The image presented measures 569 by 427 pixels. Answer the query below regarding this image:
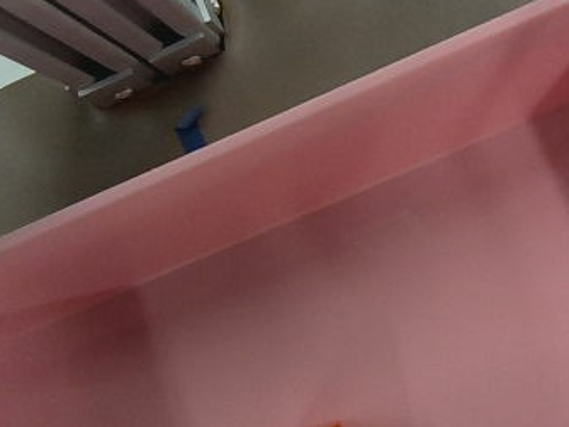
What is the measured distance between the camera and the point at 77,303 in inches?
13.58

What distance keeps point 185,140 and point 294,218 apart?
0.06 meters

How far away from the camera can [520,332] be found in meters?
0.30

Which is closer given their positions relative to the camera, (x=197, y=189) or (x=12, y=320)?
(x=197, y=189)

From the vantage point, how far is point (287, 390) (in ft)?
1.07

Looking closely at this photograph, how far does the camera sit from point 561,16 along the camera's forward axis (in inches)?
8.56

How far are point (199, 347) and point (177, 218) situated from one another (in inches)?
3.08

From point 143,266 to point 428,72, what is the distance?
152 millimetres

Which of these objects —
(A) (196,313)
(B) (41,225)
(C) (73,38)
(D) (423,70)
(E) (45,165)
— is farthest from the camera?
(E) (45,165)

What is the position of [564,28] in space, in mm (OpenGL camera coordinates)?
(84, 56, -227)

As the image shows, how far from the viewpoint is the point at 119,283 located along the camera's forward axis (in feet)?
1.11

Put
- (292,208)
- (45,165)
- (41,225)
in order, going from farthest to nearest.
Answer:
(45,165)
(292,208)
(41,225)

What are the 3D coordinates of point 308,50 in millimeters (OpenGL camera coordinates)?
(10, 71, -338)

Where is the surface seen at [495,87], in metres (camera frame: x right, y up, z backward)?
(0.071, 0.043, -0.259)

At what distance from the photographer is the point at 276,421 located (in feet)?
1.06

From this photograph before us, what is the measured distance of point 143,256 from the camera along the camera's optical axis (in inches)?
12.25

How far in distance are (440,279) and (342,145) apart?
0.08 m

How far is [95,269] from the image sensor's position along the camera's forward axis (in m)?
0.31

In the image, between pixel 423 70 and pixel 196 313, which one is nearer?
pixel 423 70

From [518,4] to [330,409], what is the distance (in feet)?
0.60

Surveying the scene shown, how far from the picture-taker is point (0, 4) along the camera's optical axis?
259mm

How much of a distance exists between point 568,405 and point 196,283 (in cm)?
15.9

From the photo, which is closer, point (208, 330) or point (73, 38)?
point (73, 38)
